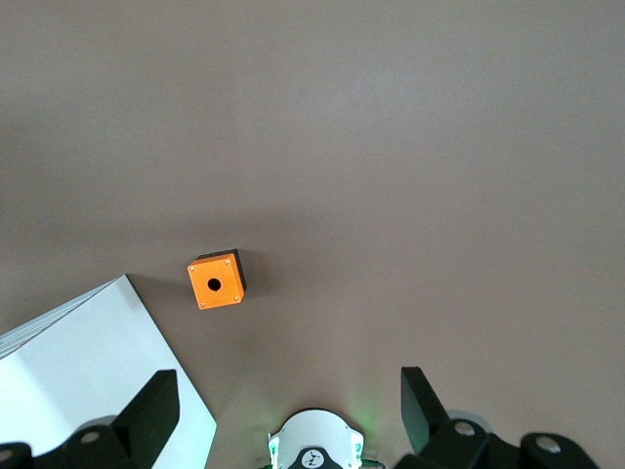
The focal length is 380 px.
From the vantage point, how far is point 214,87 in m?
0.603

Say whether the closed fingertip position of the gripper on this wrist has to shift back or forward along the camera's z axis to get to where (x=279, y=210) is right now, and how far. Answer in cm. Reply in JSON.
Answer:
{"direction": "forward", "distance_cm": 48.4}

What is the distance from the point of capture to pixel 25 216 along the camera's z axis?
0.653 m

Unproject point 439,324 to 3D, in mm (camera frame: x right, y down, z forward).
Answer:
(231, 163, 693)

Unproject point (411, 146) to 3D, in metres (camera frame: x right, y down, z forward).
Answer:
(0.159, -0.148, 0.620)

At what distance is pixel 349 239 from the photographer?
658 millimetres

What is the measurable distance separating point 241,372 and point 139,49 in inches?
23.10

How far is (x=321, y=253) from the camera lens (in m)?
0.664

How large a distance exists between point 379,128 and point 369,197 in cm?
11.4

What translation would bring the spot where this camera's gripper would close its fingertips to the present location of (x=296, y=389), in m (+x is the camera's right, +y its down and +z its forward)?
(-0.024, 0.236, 0.564)

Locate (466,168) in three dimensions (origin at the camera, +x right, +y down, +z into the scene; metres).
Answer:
(0.253, -0.112, 0.628)

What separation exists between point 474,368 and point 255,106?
619 mm

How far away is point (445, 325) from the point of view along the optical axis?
69.4 centimetres

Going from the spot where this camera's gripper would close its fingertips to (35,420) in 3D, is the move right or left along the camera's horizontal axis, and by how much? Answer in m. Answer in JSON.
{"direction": "left", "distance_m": 0.297}

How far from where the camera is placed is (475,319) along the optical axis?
0.690m

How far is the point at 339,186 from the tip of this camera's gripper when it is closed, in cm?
49.7

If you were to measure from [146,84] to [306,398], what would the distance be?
62.7cm

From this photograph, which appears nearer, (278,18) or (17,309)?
(278,18)

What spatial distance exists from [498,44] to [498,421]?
0.688m

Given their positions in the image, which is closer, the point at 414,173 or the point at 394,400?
the point at 414,173

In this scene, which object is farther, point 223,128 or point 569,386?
point 569,386

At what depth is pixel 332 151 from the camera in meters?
0.624

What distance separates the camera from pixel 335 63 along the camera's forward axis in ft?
1.944

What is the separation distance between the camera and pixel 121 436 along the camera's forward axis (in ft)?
0.365

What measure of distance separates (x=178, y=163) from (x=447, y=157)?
0.449m
